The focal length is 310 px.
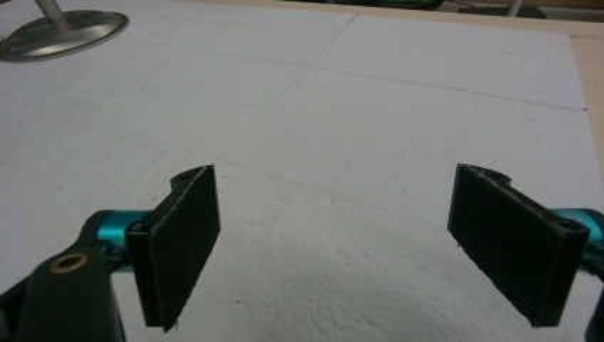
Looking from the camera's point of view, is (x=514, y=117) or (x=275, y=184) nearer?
(x=275, y=184)

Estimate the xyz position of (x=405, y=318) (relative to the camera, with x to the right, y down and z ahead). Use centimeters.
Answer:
(3.9, 5.6, 11.6)

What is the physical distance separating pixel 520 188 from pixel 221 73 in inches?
9.19

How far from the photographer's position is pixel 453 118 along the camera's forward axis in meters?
0.198

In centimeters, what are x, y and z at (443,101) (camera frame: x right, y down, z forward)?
(9.8, -4.7, 21.2)

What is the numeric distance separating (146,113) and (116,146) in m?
0.039

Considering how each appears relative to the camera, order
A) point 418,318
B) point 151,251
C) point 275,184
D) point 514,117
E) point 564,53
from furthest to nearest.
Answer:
point 564,53
point 514,117
point 275,184
point 418,318
point 151,251

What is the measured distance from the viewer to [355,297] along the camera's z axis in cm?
12.3

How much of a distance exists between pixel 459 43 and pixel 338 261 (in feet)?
0.791

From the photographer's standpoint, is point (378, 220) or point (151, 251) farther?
point (378, 220)

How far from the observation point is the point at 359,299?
123mm

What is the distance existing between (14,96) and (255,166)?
0.254 metres

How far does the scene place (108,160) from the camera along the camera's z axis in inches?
7.79

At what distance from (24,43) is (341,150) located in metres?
0.387

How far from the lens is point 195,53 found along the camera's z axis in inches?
12.03

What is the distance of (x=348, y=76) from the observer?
0.815ft

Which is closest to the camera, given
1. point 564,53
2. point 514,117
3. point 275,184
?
point 275,184

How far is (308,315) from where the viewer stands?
120mm

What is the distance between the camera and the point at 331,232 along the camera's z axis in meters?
0.146

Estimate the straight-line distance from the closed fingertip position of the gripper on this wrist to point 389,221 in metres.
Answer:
0.051

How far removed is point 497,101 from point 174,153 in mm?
217

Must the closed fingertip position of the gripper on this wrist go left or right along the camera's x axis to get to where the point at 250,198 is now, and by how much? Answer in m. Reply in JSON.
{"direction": "left", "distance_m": 0.036}

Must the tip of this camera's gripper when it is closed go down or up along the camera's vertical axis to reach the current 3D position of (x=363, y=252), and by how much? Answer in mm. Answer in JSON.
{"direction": "down", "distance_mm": 30}

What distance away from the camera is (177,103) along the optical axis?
241 mm

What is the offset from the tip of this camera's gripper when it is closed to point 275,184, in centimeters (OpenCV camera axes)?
(-2.3, 0.1, 5.8)

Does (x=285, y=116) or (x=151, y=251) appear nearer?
(x=151, y=251)

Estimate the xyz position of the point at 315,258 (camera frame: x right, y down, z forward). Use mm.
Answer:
(6, 39, 137)
